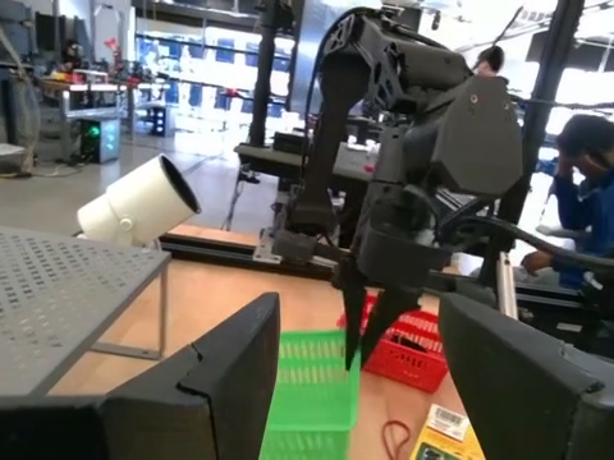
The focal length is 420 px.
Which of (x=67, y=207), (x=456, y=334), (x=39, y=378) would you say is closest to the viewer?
(x=456, y=334)

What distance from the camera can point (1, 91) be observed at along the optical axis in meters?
3.841

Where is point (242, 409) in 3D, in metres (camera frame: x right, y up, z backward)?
(-0.011, -0.032, -0.073)

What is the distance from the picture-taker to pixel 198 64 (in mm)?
4440

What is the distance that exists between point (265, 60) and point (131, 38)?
403.8 cm

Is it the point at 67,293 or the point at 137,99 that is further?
the point at 137,99

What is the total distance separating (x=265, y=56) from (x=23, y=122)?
3.911 meters

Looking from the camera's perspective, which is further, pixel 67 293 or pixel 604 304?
pixel 604 304

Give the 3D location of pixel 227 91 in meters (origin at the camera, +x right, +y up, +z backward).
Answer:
(-0.844, 1.474, -4.446)

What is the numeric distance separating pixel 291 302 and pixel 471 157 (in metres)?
0.464

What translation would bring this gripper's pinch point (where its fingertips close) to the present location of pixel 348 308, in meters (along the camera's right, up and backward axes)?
(0.020, -0.044, -0.227)

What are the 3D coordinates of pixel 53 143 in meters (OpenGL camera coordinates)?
(-2.548, 0.867, -4.242)

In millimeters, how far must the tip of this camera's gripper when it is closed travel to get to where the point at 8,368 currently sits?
260

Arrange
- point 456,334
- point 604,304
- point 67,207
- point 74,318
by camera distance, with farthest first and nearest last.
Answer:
point 67,207
point 604,304
point 74,318
point 456,334

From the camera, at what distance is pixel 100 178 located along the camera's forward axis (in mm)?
4021

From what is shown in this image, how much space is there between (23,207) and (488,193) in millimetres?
3561

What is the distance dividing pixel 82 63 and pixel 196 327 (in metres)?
4.634

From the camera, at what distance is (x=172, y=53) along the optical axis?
4.451 metres

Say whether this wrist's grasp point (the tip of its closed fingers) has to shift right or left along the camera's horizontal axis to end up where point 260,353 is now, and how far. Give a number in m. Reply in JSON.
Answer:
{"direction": "left", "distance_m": 0.024}

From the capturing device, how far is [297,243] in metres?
0.338

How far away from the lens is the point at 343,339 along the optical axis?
38.6 centimetres

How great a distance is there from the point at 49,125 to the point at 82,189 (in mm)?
1060

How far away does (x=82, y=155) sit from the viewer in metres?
4.293

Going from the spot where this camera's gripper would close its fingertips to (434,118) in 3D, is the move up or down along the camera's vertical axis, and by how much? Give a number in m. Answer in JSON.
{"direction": "up", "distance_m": 0.096}

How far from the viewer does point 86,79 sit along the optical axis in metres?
4.179

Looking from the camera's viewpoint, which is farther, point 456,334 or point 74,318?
point 74,318

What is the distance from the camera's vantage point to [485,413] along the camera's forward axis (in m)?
0.081
